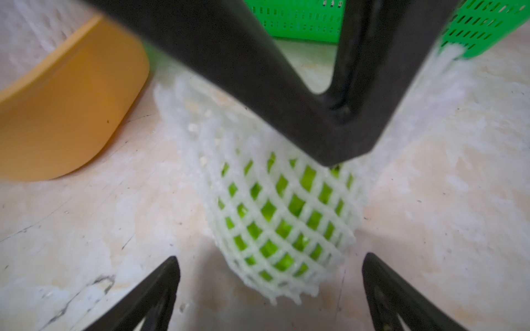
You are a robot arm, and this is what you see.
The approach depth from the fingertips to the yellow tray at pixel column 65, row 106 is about four centimetres.
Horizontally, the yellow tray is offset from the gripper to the left.
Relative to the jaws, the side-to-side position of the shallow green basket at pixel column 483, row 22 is twenty-one centimetres to the right.
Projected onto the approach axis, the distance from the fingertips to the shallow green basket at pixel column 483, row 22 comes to fifteen centimetres.
